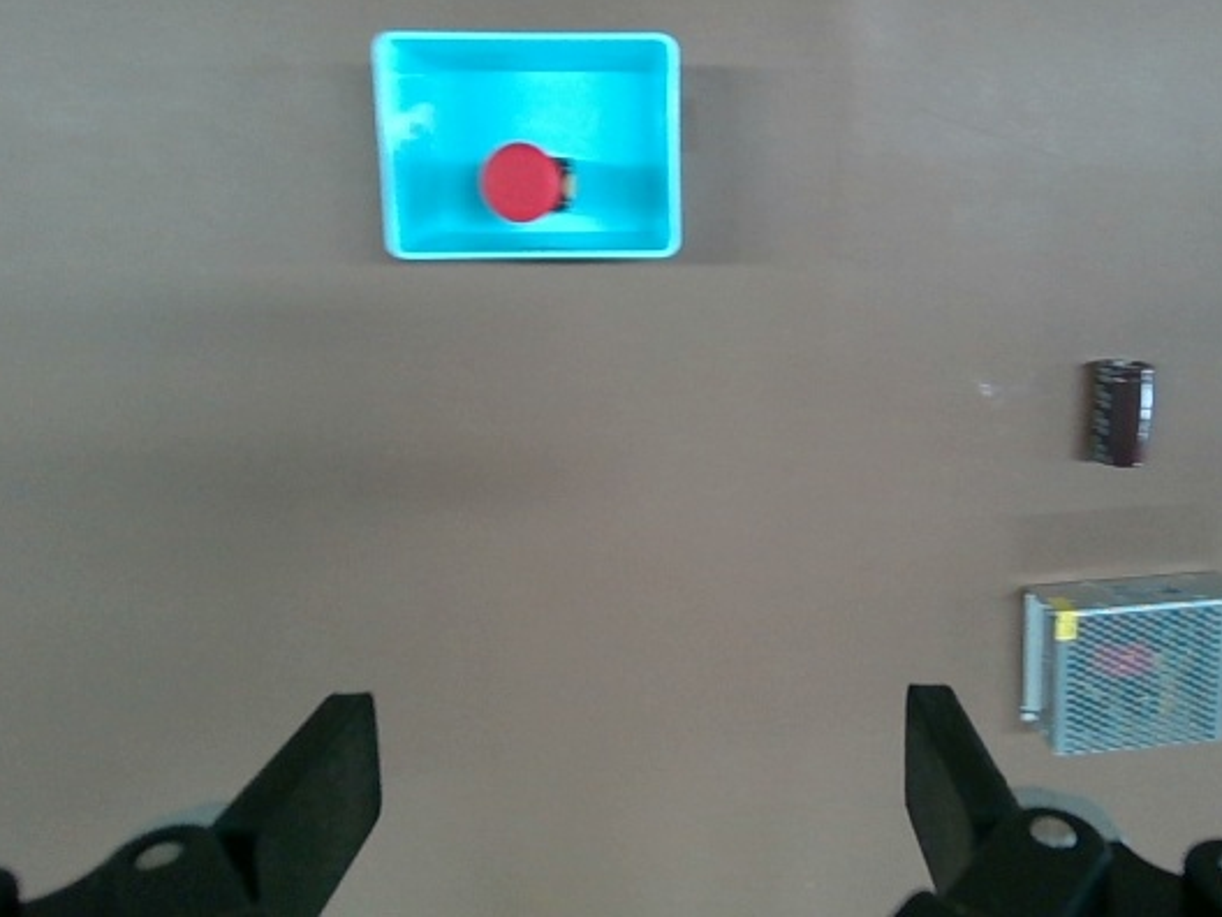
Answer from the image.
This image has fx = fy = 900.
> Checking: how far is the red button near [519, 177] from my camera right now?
It's about 0.433 m away.
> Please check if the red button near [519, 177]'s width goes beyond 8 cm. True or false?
false
